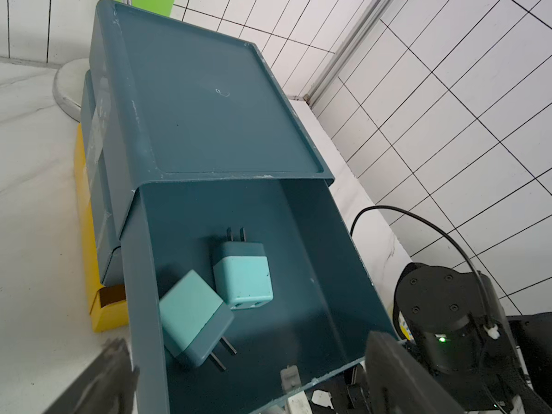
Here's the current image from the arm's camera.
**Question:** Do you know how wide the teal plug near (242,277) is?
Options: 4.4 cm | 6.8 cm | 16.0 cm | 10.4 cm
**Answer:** 4.4 cm

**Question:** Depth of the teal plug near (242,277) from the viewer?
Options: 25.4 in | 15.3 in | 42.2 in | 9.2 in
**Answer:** 9.2 in

